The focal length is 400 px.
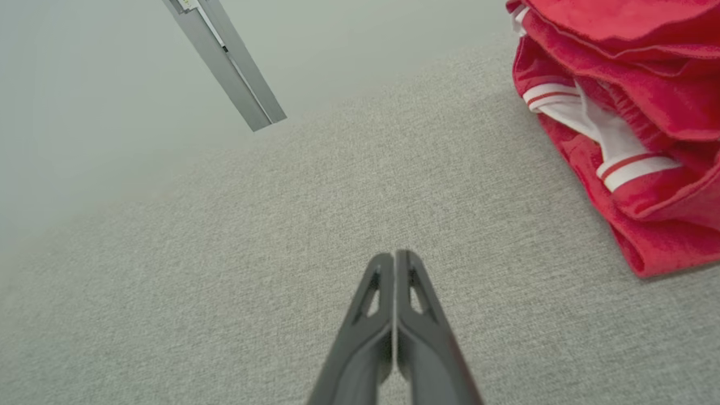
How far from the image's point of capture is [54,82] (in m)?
0.719

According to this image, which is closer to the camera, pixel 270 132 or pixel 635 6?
pixel 635 6

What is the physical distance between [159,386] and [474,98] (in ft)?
0.889

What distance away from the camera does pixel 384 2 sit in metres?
0.673

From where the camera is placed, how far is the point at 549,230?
0.599 feet

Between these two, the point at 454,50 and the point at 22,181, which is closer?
the point at 454,50

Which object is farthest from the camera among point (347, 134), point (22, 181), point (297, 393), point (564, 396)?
point (22, 181)

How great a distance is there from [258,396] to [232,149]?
0.965 feet

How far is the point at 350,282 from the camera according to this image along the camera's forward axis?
0.207 metres

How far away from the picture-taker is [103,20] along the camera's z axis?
0.667 metres

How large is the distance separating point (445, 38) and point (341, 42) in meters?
0.180

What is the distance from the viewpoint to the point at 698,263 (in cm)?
14.0

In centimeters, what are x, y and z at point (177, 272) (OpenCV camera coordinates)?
(-12.4, 4.8, 27.5)

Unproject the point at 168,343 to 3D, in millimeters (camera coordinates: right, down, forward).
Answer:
(-110, 81, 228)

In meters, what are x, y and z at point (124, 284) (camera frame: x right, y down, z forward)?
(-0.170, 0.060, 0.291)

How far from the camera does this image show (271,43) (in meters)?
0.703

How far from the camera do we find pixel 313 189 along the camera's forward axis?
0.936 ft

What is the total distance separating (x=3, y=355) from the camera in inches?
11.59

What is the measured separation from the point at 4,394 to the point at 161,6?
0.598 meters

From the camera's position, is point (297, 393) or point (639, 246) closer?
point (639, 246)

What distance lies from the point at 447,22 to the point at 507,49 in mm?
389

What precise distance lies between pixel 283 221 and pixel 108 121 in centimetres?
66.8

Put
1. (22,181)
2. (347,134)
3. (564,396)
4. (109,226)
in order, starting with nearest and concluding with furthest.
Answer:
(564,396)
(347,134)
(109,226)
(22,181)
